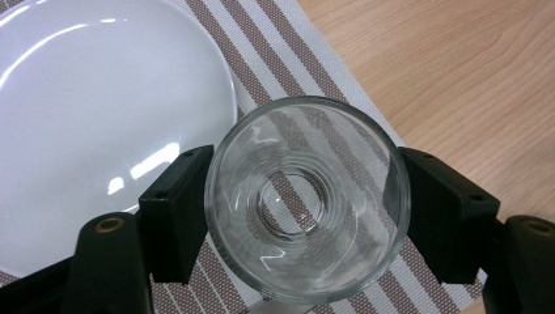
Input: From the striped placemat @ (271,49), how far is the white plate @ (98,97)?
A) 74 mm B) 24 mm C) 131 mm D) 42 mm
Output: C) 131 mm
